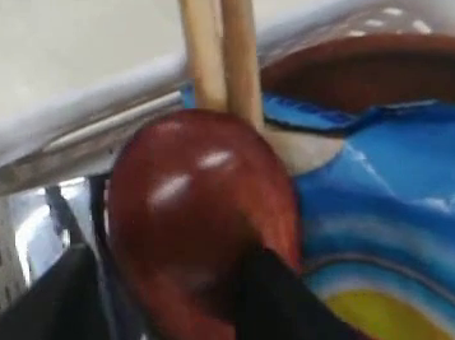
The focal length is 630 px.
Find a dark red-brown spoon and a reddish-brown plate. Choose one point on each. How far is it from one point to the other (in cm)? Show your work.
Dark red-brown spoon: at (200, 212), depth ≈ 11.7 cm
Reddish-brown plate: at (409, 69), depth ≈ 13.0 cm
Difference in the image plane ≈ 5.2 cm
Depth difference = 13.0 − 11.7 = 1.3 cm
Distance = √(difference in the image plane² + depth difference²) = √(5.2² + 1.3²) = 5.4 cm
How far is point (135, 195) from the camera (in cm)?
11.9
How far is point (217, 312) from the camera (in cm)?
12.1
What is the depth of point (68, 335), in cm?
8.2
